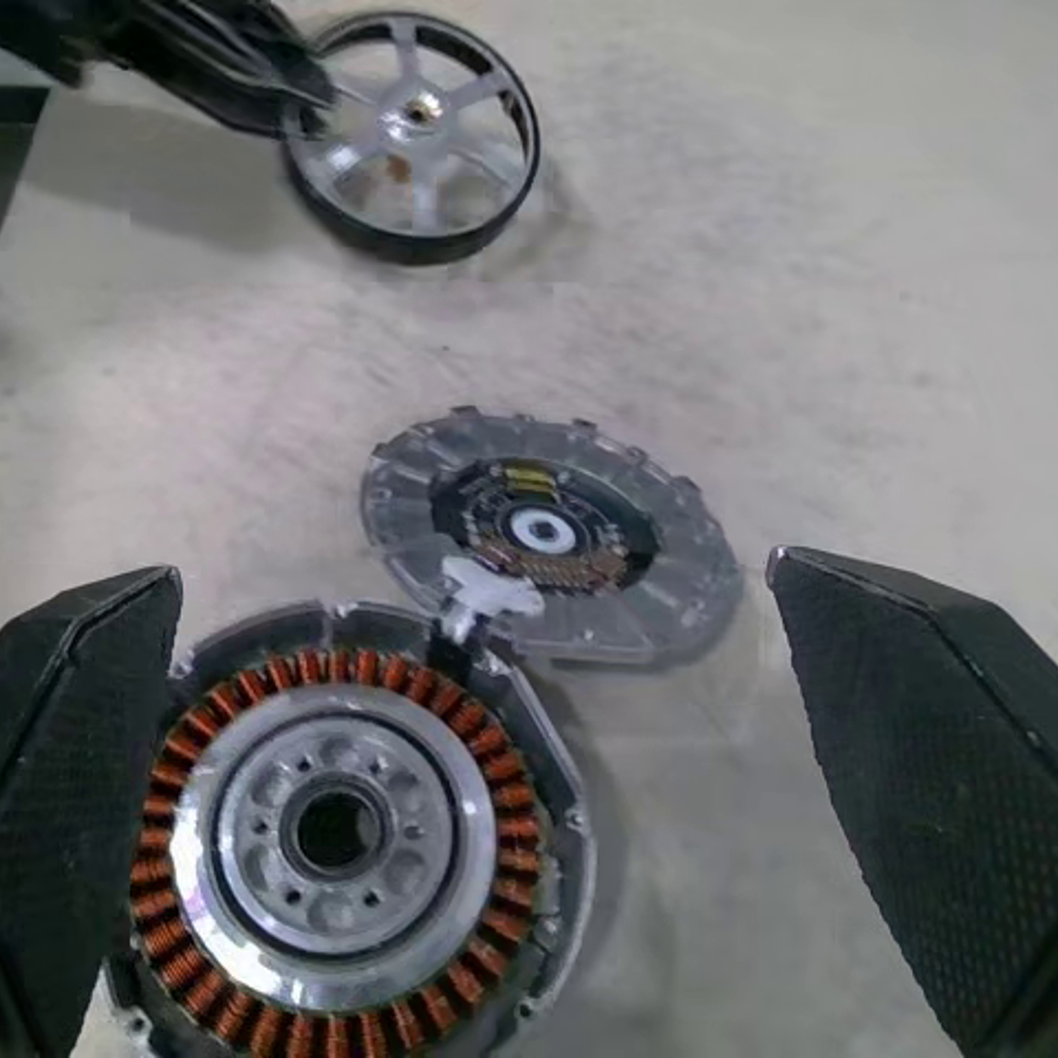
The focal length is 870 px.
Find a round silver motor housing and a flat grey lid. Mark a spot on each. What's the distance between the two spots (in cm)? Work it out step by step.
Round silver motor housing: pixel (342, 825), depth: about 16.3 cm
Flat grey lid: pixel (547, 532), depth: about 21.8 cm
Offset in the image plane: about 7.2 cm
Depth offset = 21.8 - 16.3 = 5.5 cm
Distance = sqrt(offset in the image plane^2 + depth offset^2) = sqrt(7.2^2 + 5.5^2) = 9.1 cm
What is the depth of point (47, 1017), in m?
0.066
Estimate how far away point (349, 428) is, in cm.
25.6
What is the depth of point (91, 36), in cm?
25.7
